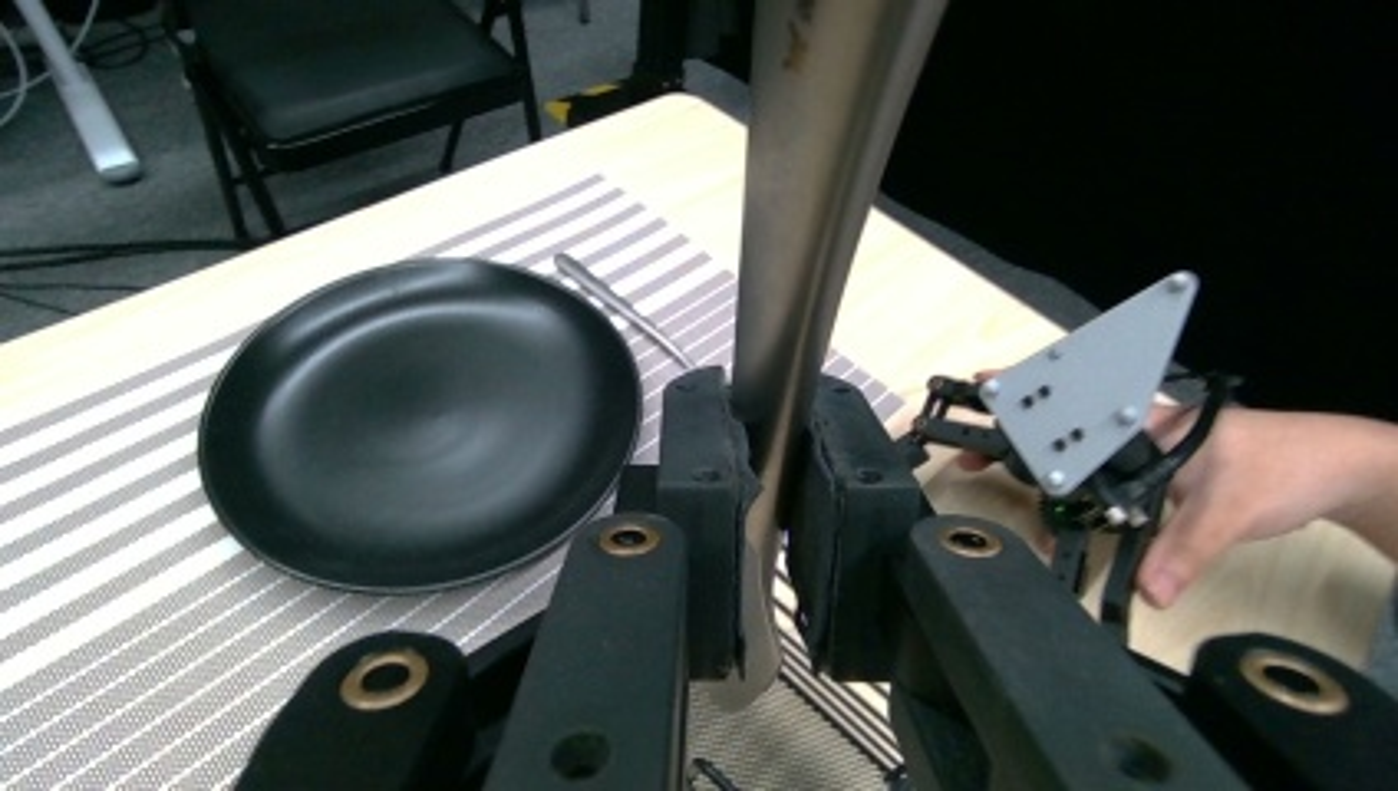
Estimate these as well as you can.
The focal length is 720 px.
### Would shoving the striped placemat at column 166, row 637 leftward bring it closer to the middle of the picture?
no

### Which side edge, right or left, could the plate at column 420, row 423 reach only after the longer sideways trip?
right

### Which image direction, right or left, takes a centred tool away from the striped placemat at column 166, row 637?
right

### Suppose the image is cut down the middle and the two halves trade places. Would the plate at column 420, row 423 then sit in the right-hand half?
yes

